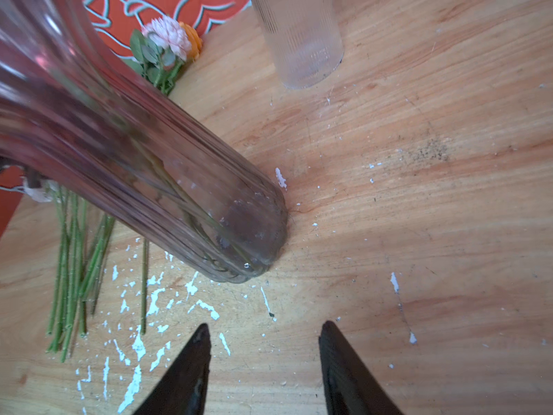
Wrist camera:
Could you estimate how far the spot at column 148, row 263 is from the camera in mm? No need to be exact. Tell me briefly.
Looks like 288 millimeters.

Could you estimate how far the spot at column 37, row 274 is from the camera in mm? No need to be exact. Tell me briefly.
Looks like 394 millimeters.

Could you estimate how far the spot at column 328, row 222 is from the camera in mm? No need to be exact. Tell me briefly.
Looks like 212 millimeters.

